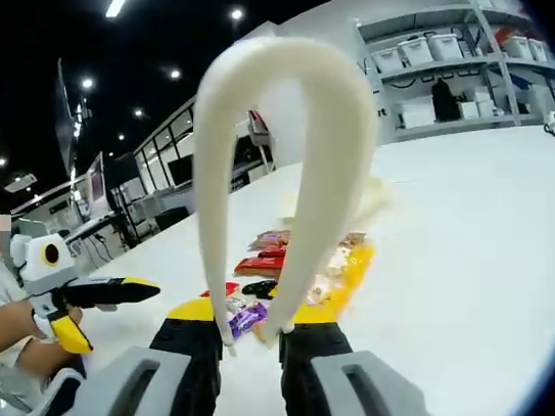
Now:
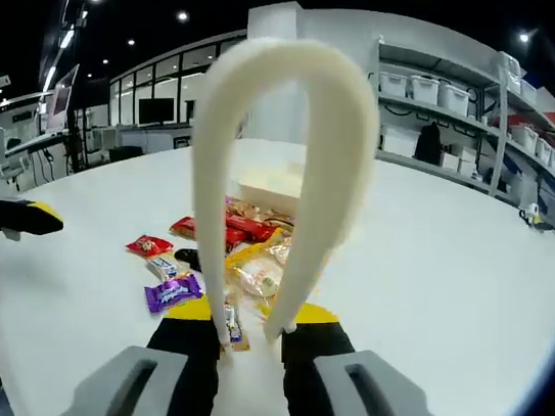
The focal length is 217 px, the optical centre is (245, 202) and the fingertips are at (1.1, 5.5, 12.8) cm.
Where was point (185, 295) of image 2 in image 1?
[256, 319]
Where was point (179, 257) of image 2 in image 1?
[246, 292]
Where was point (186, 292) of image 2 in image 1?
[257, 317]
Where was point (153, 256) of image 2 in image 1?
[225, 297]
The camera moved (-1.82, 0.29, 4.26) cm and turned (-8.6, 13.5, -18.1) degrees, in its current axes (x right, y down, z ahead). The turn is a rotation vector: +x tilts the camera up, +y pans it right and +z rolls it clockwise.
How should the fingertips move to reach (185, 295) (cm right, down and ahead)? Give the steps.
In image 1: (256, 319)
Lens distortion: too large to triangulate
Depth by eye ~ 14.6 cm
Right of the camera ~ -4.5 cm
Down from the camera ~ 7.0 cm
From the fingertips = (right, down, depth) - fingertips = (-4.5, 7.0, 14.6) - (1.1, 5.5, 12.8) = (-5.6, 1.5, 1.8) cm
Is that point where the fingertips would close? no
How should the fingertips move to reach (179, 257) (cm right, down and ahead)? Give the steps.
In image 1: (246, 292)
Lens distortion: too large to triangulate
Depth by eye ~ 18.7 cm
Right of the camera ~ -6.1 cm
Down from the camera ~ 5.0 cm
From the fingertips = (right, down, depth) - fingertips = (-6.1, 5.0, 18.7) - (1.1, 5.5, 12.8) = (-7.2, -0.5, 5.9) cm
Is that point where the fingertips would close? no
